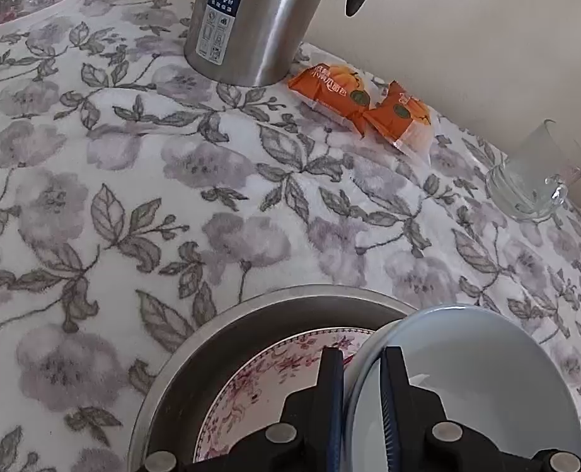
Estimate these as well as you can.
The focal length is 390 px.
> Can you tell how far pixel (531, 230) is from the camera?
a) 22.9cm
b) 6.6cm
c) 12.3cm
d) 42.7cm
d) 42.7cm
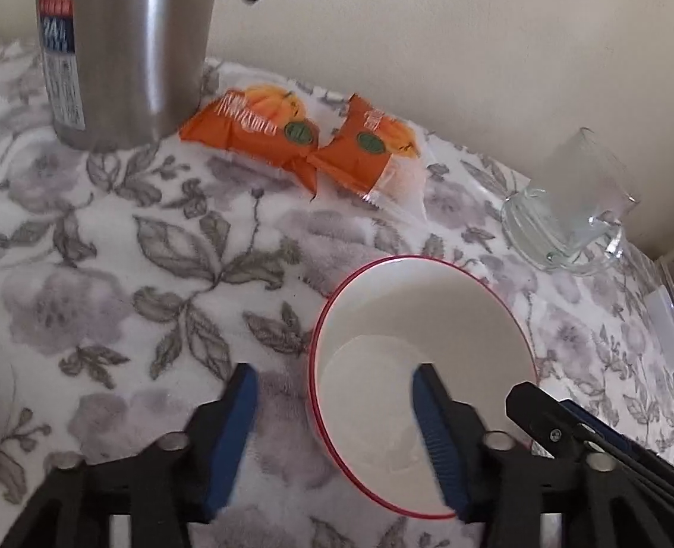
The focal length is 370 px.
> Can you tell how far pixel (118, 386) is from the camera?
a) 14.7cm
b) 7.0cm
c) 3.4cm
a) 14.7cm
